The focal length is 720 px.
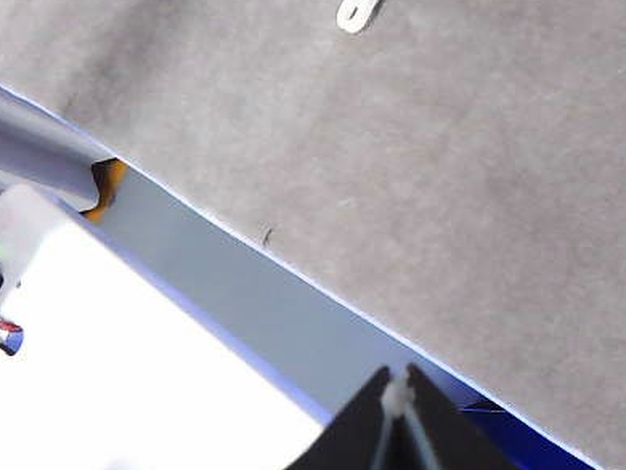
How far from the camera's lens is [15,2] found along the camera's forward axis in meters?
0.623

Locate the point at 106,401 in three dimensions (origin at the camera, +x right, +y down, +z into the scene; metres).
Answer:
(-0.114, 0.094, 0.421)

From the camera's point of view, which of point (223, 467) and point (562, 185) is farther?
point (223, 467)

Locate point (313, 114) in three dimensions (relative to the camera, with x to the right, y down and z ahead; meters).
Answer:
(0.001, -0.064, 0.385)

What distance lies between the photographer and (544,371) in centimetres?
27.3

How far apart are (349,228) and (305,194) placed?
0.117 feet

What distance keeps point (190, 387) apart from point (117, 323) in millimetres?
73

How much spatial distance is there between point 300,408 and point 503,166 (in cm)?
14.5

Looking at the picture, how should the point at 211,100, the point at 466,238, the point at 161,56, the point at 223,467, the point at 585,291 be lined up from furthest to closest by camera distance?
the point at 161,56, the point at 211,100, the point at 223,467, the point at 466,238, the point at 585,291

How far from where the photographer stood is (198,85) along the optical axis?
0.451 meters

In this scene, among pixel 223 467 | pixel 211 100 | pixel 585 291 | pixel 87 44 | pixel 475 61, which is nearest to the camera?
pixel 585 291

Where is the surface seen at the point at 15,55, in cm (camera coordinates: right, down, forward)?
(-22.9, -14.0, 59.9)

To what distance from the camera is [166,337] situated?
406mm

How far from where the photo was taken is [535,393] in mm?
273

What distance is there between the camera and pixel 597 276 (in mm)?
269

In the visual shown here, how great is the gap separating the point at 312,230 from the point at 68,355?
0.185 metres

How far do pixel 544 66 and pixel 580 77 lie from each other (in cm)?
1.8

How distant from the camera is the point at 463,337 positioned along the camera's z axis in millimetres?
298

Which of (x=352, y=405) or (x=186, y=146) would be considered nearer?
(x=352, y=405)

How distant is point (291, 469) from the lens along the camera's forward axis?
3.36 inches

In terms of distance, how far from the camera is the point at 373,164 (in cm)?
35.2

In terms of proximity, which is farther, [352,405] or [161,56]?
[161,56]

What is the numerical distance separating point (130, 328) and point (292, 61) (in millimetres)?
176
